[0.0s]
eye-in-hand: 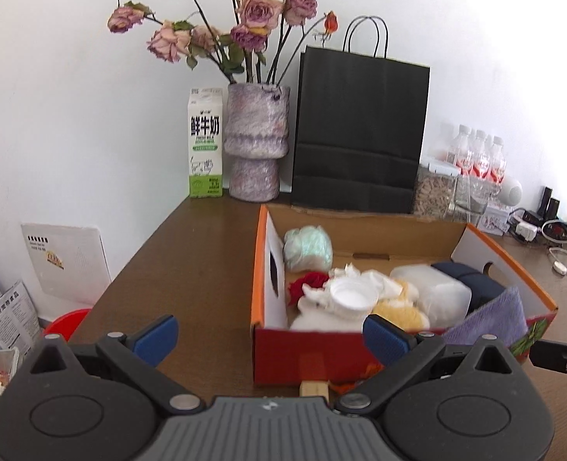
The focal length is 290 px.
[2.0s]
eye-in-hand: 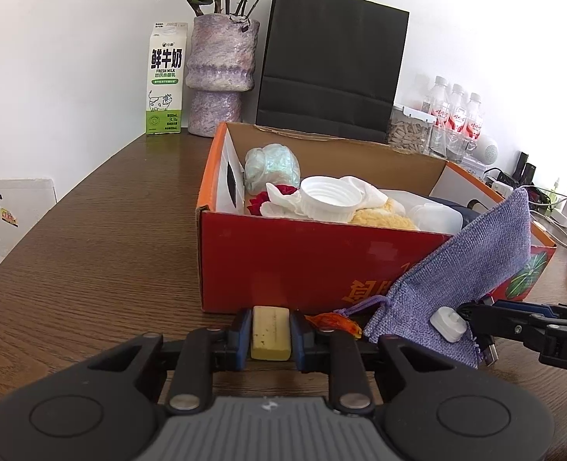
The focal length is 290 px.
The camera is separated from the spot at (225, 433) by 0.046 m.
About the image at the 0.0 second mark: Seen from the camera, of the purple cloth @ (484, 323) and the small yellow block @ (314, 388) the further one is the small yellow block.
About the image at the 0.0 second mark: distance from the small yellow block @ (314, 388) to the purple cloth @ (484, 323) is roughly 0.140 m
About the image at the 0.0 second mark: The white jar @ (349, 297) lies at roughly 0.223 m from the camera.
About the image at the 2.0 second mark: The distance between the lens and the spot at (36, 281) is 0.157 m.
